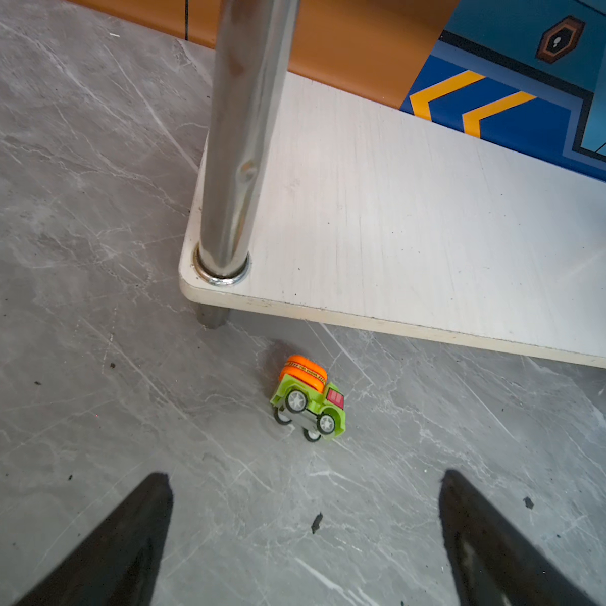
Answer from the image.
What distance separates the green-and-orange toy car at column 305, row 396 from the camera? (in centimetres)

approximately 20.5 centimetres

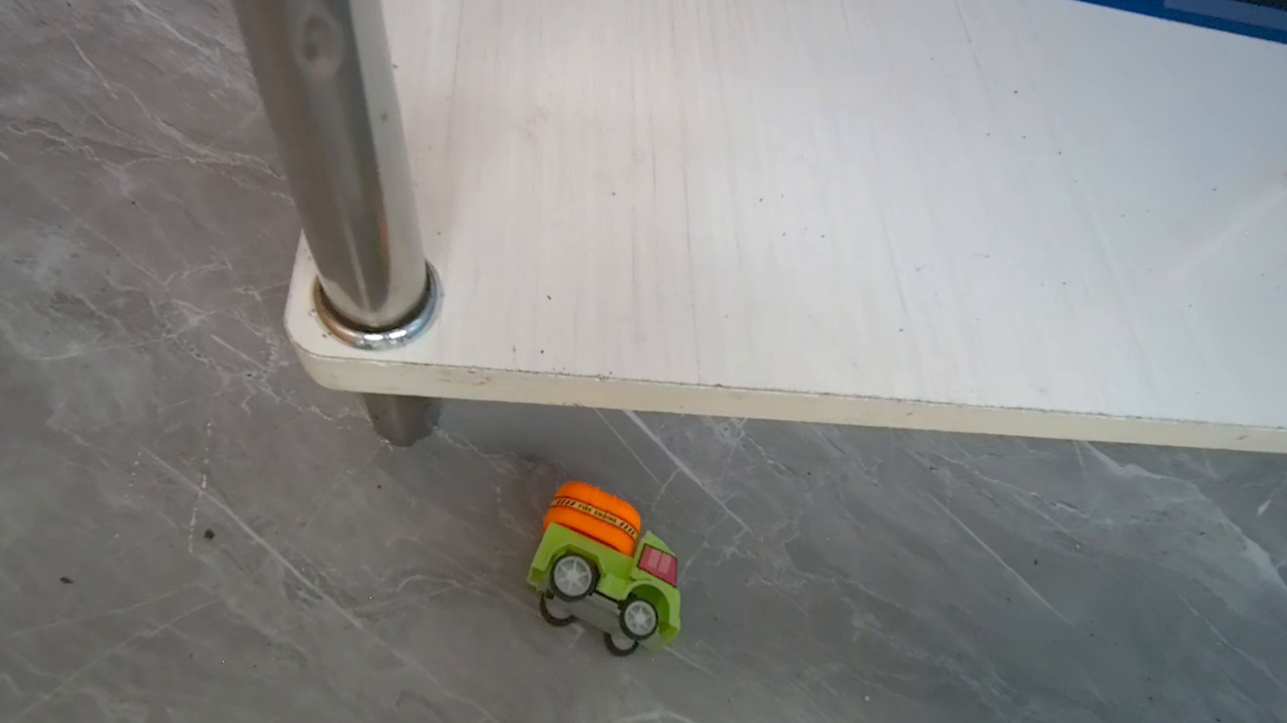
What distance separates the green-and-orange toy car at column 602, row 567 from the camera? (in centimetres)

approximately 18.5 centimetres

